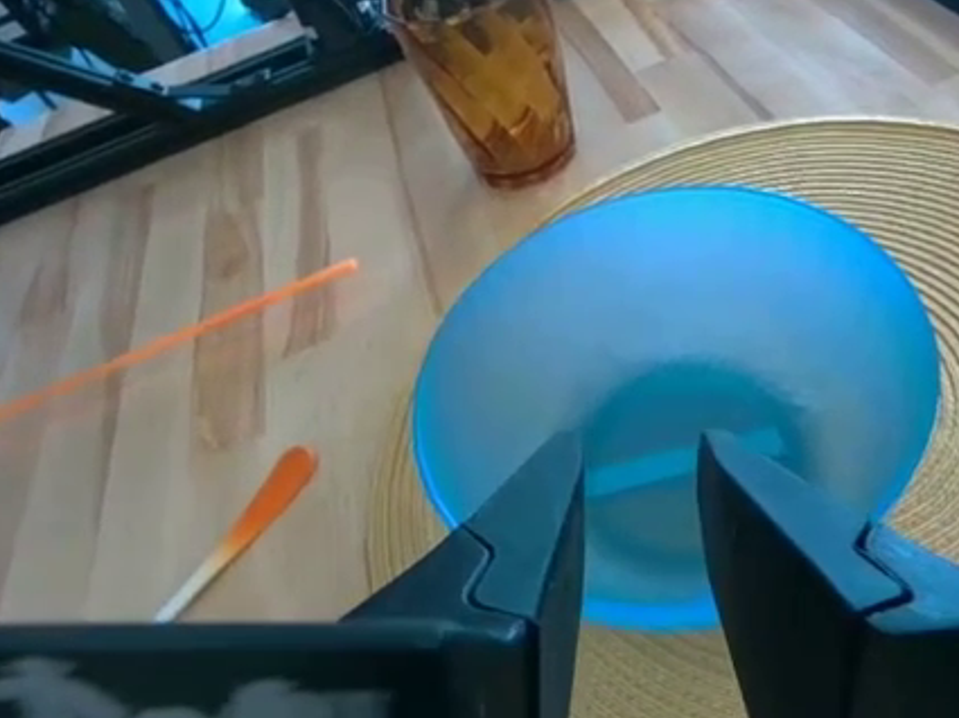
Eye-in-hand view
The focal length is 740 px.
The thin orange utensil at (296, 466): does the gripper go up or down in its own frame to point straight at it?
Down

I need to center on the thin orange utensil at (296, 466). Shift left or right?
Left

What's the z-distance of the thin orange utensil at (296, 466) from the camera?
About 34.4 centimetres

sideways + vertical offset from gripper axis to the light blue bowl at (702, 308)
Right 3.8 centimetres, then down 3.9 centimetres

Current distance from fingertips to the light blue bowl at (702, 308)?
About 21.3 centimetres

